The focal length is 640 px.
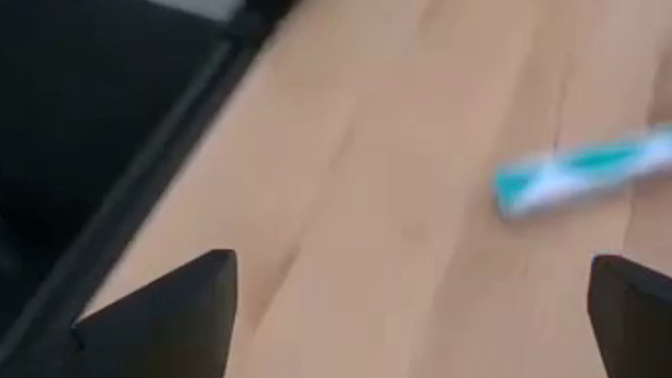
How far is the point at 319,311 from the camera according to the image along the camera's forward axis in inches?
7.63

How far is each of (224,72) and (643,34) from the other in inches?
6.47

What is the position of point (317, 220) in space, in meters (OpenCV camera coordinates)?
(-0.006, 0.010, 0.213)

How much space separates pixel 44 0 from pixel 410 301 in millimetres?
511

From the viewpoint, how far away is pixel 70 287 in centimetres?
21.4

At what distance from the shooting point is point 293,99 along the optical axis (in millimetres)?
249

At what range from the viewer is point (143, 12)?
0.560 m

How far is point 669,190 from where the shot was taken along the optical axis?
194 mm

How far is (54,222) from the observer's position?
0.467 metres

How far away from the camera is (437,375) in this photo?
17.6cm

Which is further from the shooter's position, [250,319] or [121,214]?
[121,214]

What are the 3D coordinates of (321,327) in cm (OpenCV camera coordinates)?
(-0.4, 4.1, 19.1)

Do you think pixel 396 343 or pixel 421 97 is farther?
pixel 421 97

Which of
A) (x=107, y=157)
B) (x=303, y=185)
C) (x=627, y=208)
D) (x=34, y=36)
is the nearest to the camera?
(x=627, y=208)

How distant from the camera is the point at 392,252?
20.1 cm

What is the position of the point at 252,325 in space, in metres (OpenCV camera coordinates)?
(-0.025, 0.041, 0.196)

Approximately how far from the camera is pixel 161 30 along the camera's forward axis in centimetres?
53.9

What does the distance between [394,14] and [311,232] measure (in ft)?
0.356

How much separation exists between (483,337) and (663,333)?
99 mm

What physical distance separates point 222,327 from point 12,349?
13.6 centimetres

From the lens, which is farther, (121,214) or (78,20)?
(78,20)

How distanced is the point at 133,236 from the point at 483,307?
0.120 meters

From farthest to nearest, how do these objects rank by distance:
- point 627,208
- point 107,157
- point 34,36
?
point 34,36 → point 107,157 → point 627,208
